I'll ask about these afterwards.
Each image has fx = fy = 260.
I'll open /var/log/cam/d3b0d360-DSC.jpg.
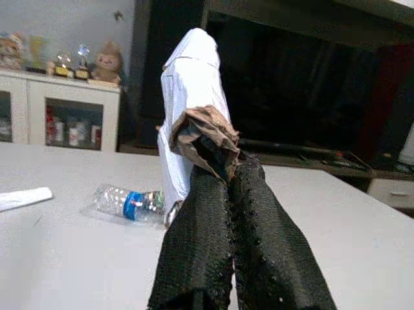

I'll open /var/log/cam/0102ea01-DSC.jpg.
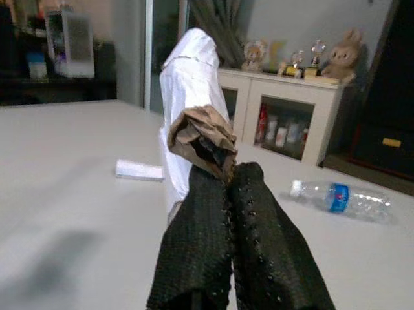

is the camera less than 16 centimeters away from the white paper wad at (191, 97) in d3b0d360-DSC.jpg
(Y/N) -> Y
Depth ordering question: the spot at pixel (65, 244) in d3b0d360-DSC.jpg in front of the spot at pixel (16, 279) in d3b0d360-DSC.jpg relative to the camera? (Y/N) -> N
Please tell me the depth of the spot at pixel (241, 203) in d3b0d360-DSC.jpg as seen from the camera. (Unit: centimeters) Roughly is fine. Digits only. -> 7
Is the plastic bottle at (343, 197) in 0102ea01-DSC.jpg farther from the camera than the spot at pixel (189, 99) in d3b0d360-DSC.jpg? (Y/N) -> Y
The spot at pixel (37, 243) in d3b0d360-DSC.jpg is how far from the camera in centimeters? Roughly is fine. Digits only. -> 36
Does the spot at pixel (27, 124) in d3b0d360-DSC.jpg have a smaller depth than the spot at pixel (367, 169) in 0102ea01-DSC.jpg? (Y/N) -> N
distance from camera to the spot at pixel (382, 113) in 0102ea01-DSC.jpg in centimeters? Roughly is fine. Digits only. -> 82
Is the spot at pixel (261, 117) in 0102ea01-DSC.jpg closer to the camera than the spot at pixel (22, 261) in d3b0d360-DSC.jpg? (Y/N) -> N
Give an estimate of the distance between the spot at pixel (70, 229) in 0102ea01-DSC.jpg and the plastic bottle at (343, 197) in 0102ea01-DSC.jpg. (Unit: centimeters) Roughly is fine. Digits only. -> 40
